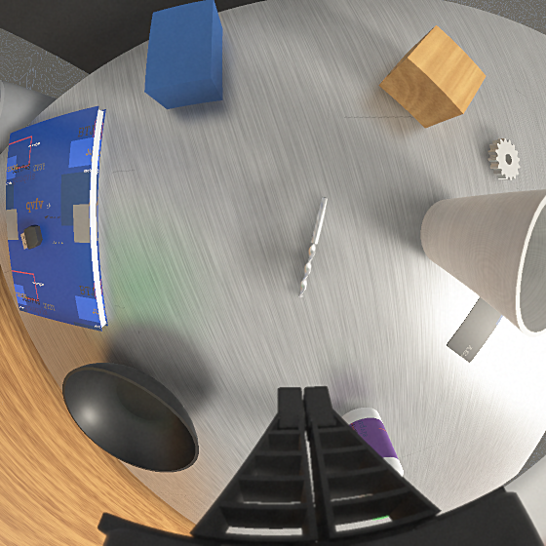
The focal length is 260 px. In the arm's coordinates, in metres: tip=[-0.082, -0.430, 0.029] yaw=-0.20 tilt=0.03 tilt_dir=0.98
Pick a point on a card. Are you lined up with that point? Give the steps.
Card: at (475, 331)
Going straight down, the gripper lands at: (288, 299)
Gap right in the image ≈ 0.190 m
Gap up in the image ≈ -0.041 m
Image right, in the arm's axes = (cos(yaw), sin(yaw)) = (cos(-0.20), sin(-0.20)) = (0.980, -0.199)
Image up, in the arm's axes = (-sin(yaw), cos(yaw)) = (0.199, 0.980)
Move = gap right * image right + gap up * image up = 0.190 * (0.980, -0.199) + (-0.041) * (0.199, 0.980) = (0.178, -0.078) m
Target = tip + move = (-0.082, -0.430) + (0.178, -0.078) = (0.096, -0.508) m
Distance to move = sqrt(0.178^2 + (-0.078)^2) = 0.194 m
Lined up (within 0.02 m)? 0.194 >= 0.02, so no
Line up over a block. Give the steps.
Block: at (185, 56)
Going straight down, the gripper lands at: (288, 299)
Gap right in the image ≈ -0.060 m
Gap up in the image ≈ 0.162 m
Image right, in the arm's axes = (cos(yaw), sin(yaw)) = (cos(-0.20), sin(-0.20)) = (0.980, -0.199)
Image up, in the arm's axes = (-sin(yaw), cos(yaw)) = (0.199, 0.980)
Move = gap right * image right + gap up * image up = -0.060 * (0.980, -0.199) + 0.162 * (0.199, 0.980) = (-0.027, 0.171) m
Target = tip + move = (-0.082, -0.430) + (-0.027, 0.171) = (-0.109, -0.259) m
Distance to move = sqrt((-0.027)^2 + 0.171^2) = 0.173 m
Lined up to begin with (within 0.02 m)? 0.173 >= 0.02, so no
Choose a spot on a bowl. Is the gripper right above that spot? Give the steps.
Bowl: at (131, 416)
Going straight down, the gripper lands at: (288, 299)
Gap right in the image ≈ -0.164 m
Gap up in the image ≈ -0.138 m
Image right, in the arm's axes = (cos(yaw), sin(yaw)) = (cos(-0.20), sin(-0.20)) = (0.980, -0.199)
Image up, in the arm's axes = (-sin(yaw), cos(yaw)) = (0.199, 0.980)
Move = gap right * image right + gap up * image up = -0.164 * (0.980, -0.199) + (-0.138) * (0.199, 0.980) = (-0.188, -0.103) m
Target = tip + move = (-0.082, -0.430) + (-0.188, -0.103) = (-0.270, -0.533) m
Distance to move = sqrt((-0.188)^2 + (-0.103)^2) = 0.214 m
Lined up (within 0.02 m)? 0.214 >= 0.02, so no
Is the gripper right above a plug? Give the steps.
Plug: at (31, 237)
Going straight down, the gripper lands at: (288, 299)
Gap right in the image ≈ -0.215 m
Gap up in the image ≈ 0.058 m
Image right, in the arm's axes = (cos(yaw), sin(yaw)) = (cos(-0.20), sin(-0.20)) = (0.980, -0.199)
Image up, in the arm's axes = (-sin(yaw), cos(yaw)) = (0.199, 0.980)
Move = gap right * image right + gap up * image up = -0.215 * (0.980, -0.199) + 0.058 * (0.199, 0.980) = (-0.199, 0.100) m
Target = tip + move = (-0.082, -0.430) + (-0.199, 0.100) = (-0.281, -0.330) m
Distance to move = sqrt((-0.199)^2 + 0.100^2) = 0.223 m
Lined up (within 0.02 m)? 0.223 >= 0.02, so no
